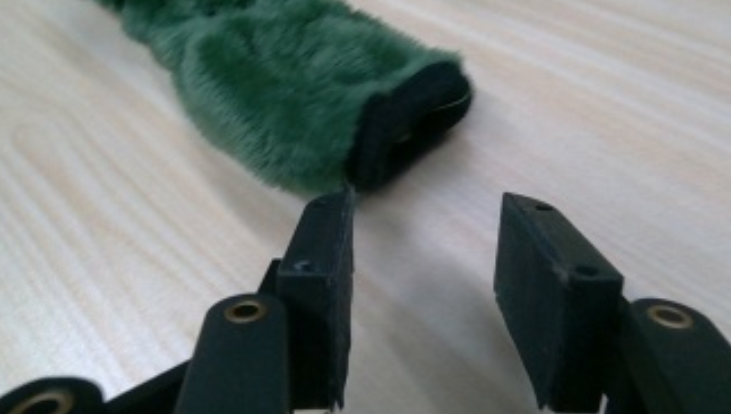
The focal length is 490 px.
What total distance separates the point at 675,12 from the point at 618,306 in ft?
0.431

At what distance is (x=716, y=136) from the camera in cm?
13.2

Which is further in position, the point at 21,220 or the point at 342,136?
the point at 21,220

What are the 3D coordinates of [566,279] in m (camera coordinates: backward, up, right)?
(-0.068, -0.010, 0.028)

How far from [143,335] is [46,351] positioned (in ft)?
0.086

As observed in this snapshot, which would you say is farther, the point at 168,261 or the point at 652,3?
the point at 652,3

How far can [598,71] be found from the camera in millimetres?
147

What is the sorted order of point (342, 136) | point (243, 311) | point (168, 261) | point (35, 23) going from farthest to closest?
point (35, 23) → point (168, 261) → point (342, 136) → point (243, 311)

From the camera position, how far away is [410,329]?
0.394 ft

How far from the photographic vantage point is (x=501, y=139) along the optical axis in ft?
0.461

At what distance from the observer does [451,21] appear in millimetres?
164

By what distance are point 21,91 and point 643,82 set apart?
0.209 meters

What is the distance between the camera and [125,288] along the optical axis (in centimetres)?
13.4

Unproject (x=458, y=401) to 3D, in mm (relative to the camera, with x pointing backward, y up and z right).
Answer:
(-110, -43, 21)

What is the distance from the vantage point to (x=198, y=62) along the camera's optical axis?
0.128 m

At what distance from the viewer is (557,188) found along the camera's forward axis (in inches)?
5.18

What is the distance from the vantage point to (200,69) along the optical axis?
127 mm

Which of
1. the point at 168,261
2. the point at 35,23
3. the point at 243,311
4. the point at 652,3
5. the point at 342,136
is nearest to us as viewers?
the point at 243,311

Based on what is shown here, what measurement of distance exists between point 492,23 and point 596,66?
0.036 meters

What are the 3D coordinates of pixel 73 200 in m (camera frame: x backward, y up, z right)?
(-0.150, 0.002, -0.088)

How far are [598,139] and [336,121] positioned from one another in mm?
77

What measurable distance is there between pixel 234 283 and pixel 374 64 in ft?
0.224

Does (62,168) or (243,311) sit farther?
(62,168)
